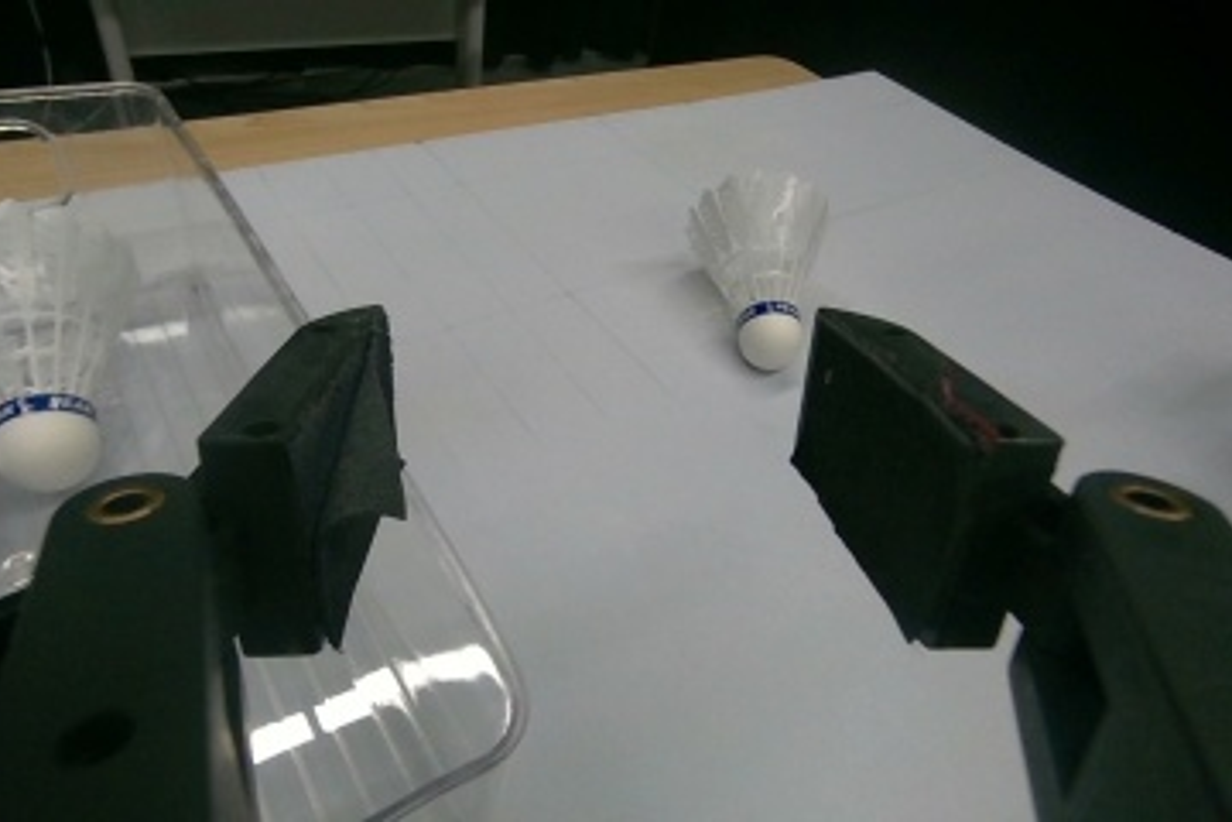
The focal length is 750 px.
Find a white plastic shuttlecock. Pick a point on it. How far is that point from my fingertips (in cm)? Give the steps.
Where the fingertips would meet: at (595, 379), depth ≈ 10.8 cm
White plastic shuttlecock: at (754, 227), depth ≈ 31.1 cm
Ahead = object depth − fingertip depth = 31.1 − 10.8 = 20.3 cm
Right of the fingertips ≈ 7.6 cm
Down from the fingertips ≈ -7.2 cm
Straight-line distance = √(ahead² + right² + down²) = √(20.3² + 7.6² + (-7.2)²) = 22.8 cm
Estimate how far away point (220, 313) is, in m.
0.282
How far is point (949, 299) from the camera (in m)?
0.373
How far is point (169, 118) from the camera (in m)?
0.237
